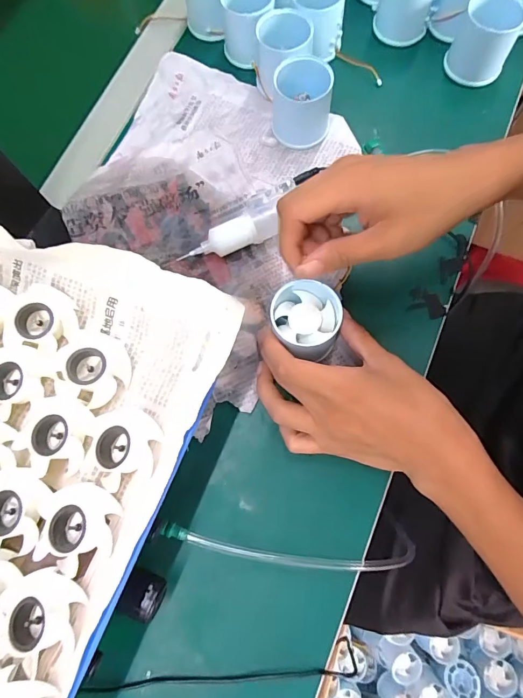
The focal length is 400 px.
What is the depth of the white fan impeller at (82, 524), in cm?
21.1
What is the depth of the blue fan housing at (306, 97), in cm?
36.7
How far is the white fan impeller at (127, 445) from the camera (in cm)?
22.0
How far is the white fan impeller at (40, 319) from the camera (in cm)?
24.4
